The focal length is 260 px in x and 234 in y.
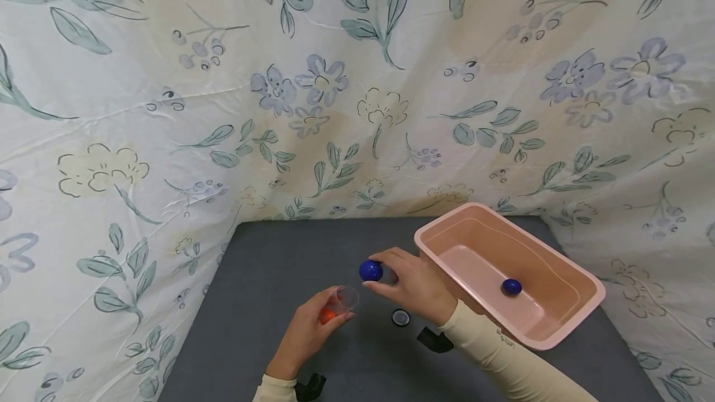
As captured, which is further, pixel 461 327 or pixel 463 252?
pixel 463 252

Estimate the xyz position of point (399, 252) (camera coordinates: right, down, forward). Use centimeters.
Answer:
(7.3, 9.5, 43.5)

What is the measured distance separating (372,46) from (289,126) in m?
0.24

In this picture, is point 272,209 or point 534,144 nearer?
point 534,144

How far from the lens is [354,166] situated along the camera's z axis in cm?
66.8

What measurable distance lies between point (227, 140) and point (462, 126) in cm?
51.7

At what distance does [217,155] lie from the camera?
572mm

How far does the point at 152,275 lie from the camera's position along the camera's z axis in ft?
1.77

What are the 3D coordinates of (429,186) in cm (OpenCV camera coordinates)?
(20.7, -4.7, 73.6)

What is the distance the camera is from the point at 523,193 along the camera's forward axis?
29.77 inches

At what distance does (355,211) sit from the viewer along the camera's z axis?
2.805 ft

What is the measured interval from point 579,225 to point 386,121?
621mm

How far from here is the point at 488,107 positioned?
1.804 ft

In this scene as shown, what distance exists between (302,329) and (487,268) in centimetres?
51.5

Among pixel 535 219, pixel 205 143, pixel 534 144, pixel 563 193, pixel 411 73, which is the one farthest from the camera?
pixel 535 219

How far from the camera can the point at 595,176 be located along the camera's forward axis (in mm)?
634

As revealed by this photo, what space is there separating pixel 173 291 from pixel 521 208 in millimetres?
981

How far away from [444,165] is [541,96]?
0.25 metres

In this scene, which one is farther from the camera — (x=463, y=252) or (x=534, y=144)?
(x=463, y=252)

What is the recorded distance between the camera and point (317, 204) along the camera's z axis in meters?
0.81

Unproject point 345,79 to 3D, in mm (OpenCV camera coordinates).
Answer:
(-21, -269, 521)

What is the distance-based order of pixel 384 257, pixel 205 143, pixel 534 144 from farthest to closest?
pixel 534 144 > pixel 205 143 > pixel 384 257

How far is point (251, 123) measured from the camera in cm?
58.6
